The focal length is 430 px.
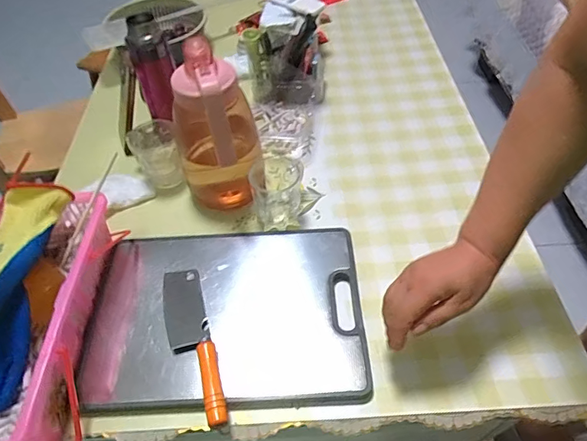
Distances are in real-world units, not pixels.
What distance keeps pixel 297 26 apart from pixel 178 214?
462mm

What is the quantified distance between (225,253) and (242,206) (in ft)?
0.321

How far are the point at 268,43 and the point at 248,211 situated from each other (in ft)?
1.045

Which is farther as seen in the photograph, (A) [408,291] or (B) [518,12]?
(B) [518,12]

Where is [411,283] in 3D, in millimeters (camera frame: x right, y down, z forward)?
(124, 66, 448)

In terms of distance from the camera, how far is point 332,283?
1.950 ft

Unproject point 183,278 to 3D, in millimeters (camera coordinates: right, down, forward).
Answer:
(-153, 80, 597)

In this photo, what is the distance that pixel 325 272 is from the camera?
0.595 metres

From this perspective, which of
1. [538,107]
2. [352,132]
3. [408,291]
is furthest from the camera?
[352,132]

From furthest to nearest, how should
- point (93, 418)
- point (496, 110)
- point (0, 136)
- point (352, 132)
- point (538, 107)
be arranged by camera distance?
point (496, 110) > point (0, 136) > point (352, 132) > point (93, 418) > point (538, 107)

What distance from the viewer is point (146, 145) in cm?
72.0

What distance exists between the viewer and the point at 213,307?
57.8 centimetres

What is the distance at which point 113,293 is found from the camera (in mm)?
596

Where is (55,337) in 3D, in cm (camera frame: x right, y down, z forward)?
(-25.6, 12.6, 46.1)

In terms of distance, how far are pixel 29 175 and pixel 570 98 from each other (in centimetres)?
119.2

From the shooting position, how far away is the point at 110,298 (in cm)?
59.1

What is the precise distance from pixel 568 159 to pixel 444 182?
31.8cm

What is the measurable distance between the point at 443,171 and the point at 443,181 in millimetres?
27

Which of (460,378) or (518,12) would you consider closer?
(460,378)

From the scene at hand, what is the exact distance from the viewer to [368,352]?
0.520m

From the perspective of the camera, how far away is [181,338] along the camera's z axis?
52.6 centimetres

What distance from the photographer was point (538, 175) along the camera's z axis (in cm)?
41.0
